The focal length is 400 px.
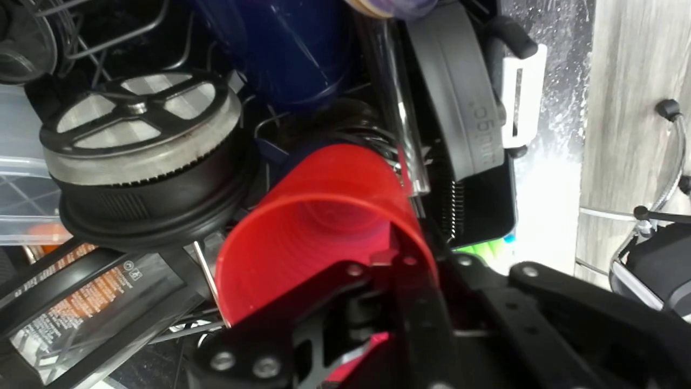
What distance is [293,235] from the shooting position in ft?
0.659

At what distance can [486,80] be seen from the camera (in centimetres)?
15.4

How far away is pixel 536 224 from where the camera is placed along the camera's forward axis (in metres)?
0.514

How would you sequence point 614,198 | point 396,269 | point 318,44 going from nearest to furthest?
point 396,269 < point 318,44 < point 614,198

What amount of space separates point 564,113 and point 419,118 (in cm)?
28.4

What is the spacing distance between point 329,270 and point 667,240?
4.257 feet

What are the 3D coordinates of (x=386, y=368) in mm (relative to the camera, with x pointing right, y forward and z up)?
(9, 85, -37)

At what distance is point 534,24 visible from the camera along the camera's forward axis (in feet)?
1.125

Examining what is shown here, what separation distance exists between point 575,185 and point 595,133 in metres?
1.037

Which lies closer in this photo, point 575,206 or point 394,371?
point 394,371

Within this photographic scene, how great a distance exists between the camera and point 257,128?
0.318 meters

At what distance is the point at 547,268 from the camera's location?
0.122 m

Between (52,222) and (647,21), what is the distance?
143.5cm

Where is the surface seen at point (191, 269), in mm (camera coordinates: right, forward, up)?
(-105, 272, -50)

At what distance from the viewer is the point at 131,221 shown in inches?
7.16

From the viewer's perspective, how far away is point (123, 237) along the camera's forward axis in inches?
7.21

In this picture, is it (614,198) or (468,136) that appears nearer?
(468,136)

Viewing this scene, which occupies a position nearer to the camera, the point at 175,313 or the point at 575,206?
the point at 175,313

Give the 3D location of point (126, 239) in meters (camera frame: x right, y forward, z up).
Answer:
(-0.101, 0.183, -0.020)

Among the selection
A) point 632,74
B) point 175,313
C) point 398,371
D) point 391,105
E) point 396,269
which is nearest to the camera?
point 398,371

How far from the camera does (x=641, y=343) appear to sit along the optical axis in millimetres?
96

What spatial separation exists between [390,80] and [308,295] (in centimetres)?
11.5

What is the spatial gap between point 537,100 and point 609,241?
1702 mm
